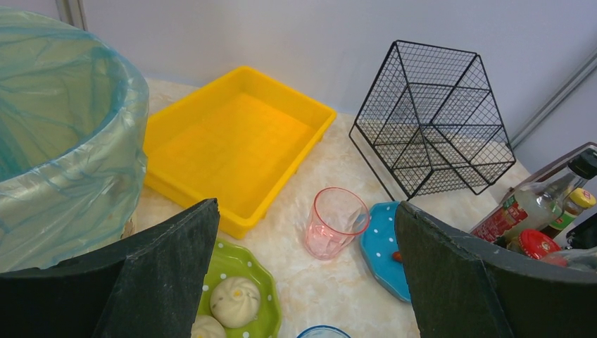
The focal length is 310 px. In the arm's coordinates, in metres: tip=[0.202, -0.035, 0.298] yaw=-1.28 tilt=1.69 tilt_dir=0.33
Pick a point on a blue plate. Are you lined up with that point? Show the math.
Blue plate: pixel (378, 242)
Spot straight below the gripper: below the image
Gap right in the image ≈ 0.208 m
Gap up in the image ≈ 0.197 m
Image right, in the arm's axes = (cos(yaw), sin(yaw)) = (cos(-1.28), sin(-1.28)) = (0.287, -0.958)
Image up, in the arm's axes = (-sin(yaw), cos(yaw)) = (0.958, 0.287)
Move = gap right · image right + gap up · image up = 0.208 · (0.287, -0.958) + 0.197 · (0.958, 0.287) = (0.248, -0.143) m
New position = tip + move = (0.202, -0.035) + (0.248, -0.143) = (0.450, -0.178) m
Distance to move = √(0.248² + (-0.143)²) = 0.286 m
Lined up (within 0.02 m)? 0.286 ≥ 0.02, so no
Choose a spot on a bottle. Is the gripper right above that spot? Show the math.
Bottle: pixel (527, 211)
Spot straight below the gripper: below the image
Gap right in the image ≈ 0.381 m
Gap up in the image ≈ 0.189 m
Image right, in the arm's axes = (cos(yaw), sin(yaw)) = (cos(-1.28), sin(-1.28)) = (0.287, -0.958)
Image up, in the arm's axes = (-sin(yaw), cos(yaw)) = (0.958, 0.287)
Move = gap right · image right + gap up · image up = 0.381 · (0.287, -0.958) + 0.189 · (0.958, 0.287) = (0.290, -0.311) m
New position = tip + move = (0.202, -0.035) + (0.290, -0.311) = (0.492, -0.346) m
Distance to move = √(0.290² + (-0.311)²) = 0.425 m
Lined up (within 0.02 m)? 0.425 ≥ 0.02, so no
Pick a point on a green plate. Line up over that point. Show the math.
Green plate: pixel (233, 263)
Spot straight below the gripper: below the image
Gap right in the image ≈ -0.022 m
Gap up in the image ≈ 0.120 m
Image right, in the arm's axes = (cos(yaw), sin(yaw)) = (cos(-1.28), sin(-1.28)) = (0.287, -0.958)
Image up, in the arm's axes = (-sin(yaw), cos(yaw)) = (0.958, 0.287)
Move = gap right · image right + gap up · image up = -0.022 · (0.287, -0.958) + 0.120 · (0.958, 0.287) = (0.109, 0.056) m
New position = tip + move = (0.202, -0.035) + (0.109, 0.056) = (0.311, 0.021) m
Distance to move = √(0.109² + 0.056²) = 0.123 m
Lined up to begin with (within 0.02 m)? 0.123 ≥ 0.02, so no
